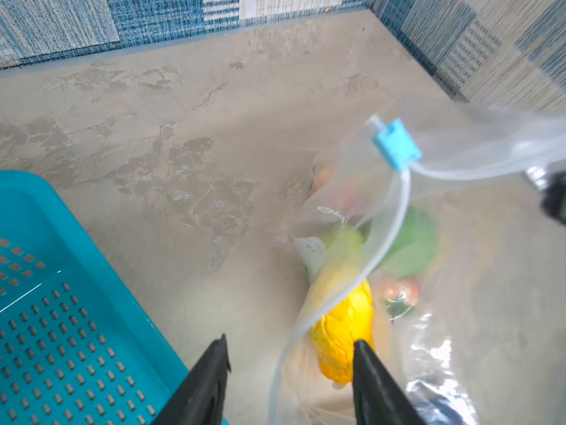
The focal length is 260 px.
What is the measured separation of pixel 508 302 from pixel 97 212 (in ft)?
1.738

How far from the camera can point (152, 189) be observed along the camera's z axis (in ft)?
1.057

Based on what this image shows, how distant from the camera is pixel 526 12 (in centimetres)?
41.8

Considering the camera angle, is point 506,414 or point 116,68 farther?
point 116,68

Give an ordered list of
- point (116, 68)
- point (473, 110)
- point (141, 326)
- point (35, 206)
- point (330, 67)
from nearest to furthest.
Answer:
point (141, 326) → point (35, 206) → point (116, 68) → point (330, 67) → point (473, 110)

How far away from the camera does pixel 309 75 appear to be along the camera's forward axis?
1.499 feet

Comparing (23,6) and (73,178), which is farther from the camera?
(23,6)

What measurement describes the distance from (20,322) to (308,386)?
272 mm

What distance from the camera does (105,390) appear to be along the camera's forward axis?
24.0 centimetres

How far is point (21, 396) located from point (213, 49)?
45.9 cm

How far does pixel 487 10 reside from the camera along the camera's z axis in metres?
0.458

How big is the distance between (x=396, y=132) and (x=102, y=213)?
32.4cm

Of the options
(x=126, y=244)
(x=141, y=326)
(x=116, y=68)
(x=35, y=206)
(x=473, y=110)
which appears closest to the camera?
(x=141, y=326)

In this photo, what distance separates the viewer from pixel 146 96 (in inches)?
14.75

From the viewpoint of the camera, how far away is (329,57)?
48.9cm

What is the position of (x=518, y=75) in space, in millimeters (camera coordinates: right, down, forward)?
(427, -232, 459)

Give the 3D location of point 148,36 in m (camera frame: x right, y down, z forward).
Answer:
(-0.222, -0.272, 0.437)

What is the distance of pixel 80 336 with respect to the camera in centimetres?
25.2

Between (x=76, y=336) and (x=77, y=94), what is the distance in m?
0.285

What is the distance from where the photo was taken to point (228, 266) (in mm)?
304

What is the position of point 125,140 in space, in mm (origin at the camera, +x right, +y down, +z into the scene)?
(-200, -86, 341)

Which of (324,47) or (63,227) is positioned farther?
(324,47)

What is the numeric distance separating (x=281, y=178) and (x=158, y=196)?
6.07 inches
